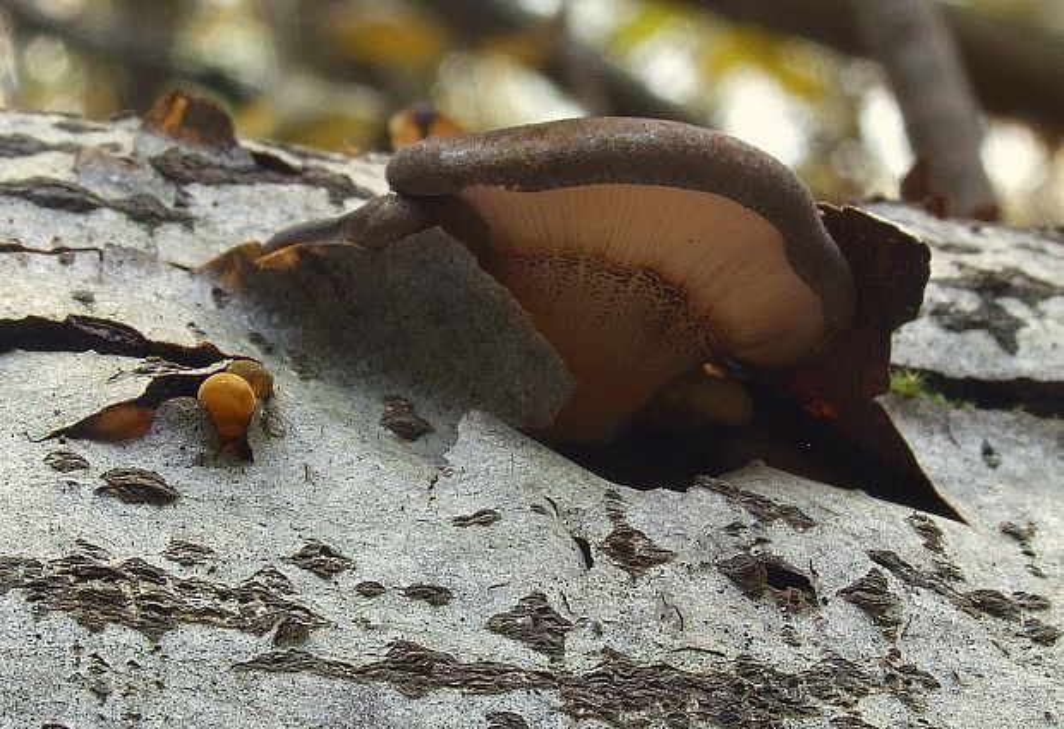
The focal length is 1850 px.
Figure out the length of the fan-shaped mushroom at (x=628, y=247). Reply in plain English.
I'd put the fan-shaped mushroom at (x=628, y=247) at 2.8 inches.

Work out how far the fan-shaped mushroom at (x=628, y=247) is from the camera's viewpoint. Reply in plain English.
8.8 inches from the camera.

